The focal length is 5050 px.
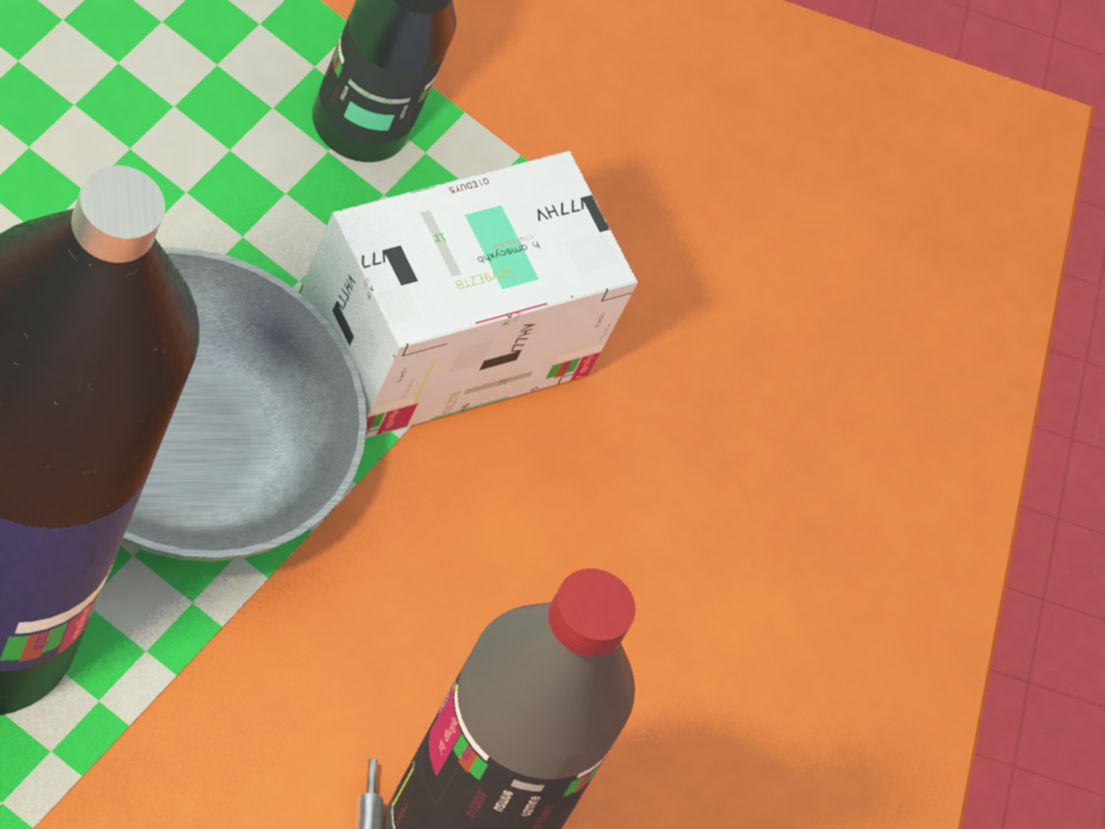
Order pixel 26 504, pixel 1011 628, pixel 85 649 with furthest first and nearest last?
pixel 1011 628, pixel 85 649, pixel 26 504

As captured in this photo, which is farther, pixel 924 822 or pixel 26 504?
pixel 924 822

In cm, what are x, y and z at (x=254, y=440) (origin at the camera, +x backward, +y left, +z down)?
(-208.5, 12.3, 1.1)

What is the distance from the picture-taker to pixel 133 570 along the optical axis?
2.04m

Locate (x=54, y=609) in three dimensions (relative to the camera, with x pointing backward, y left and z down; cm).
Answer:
(-192.4, 19.0, 7.4)

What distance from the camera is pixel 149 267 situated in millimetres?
1779

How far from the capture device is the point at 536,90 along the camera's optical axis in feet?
7.29

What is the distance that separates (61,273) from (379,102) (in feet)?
1.27

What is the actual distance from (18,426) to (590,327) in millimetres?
366

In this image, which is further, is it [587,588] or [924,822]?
[924,822]

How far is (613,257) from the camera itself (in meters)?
2.09

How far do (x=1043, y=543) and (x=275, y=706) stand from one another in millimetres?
1034

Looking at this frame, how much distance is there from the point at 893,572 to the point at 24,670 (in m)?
0.40

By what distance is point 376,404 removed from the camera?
6.820ft

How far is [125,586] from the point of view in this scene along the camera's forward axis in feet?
6.69

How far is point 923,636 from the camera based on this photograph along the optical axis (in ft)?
7.00

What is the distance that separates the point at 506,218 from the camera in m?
2.08

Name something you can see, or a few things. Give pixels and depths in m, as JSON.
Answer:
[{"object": "plug", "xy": [369, 801], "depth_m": 2.009}]
